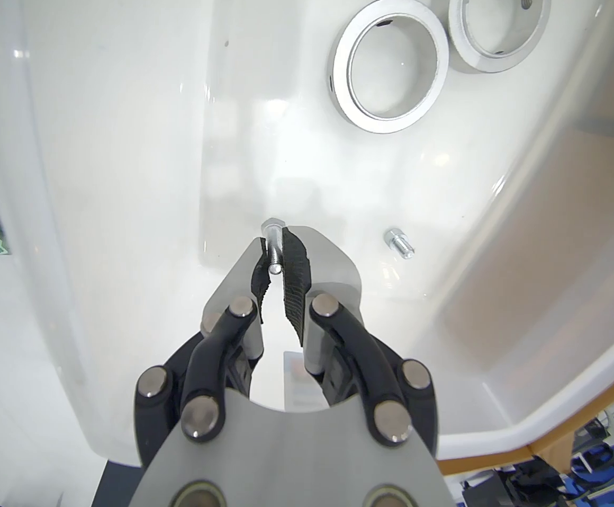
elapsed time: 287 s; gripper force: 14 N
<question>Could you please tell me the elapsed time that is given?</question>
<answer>287 s</answer>
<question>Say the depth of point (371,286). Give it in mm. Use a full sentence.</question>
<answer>Point (371,286) appears at a camera distance of 186 millimetres.</answer>
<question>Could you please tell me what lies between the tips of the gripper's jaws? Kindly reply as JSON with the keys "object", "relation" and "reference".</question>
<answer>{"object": "bolt", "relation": "between", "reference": "gripper jaws"}</answer>
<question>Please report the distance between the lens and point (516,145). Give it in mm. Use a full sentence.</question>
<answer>The estimated depth of point (516,145) from the camera is 138 millimetres.</answer>
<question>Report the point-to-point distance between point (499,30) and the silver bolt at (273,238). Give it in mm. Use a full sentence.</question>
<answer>The Euclidean distance from point (499,30) to the silver bolt at (273,238) measures 144 millimetres.</answer>
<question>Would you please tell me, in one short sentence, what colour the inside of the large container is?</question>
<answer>The inside of the container is white.</answer>
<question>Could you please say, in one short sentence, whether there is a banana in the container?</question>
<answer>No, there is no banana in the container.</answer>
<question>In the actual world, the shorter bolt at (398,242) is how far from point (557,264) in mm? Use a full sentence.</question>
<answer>The vector from the shorter bolt at (398,242) to point (557,264) has a length of 79 millimetres.</answer>
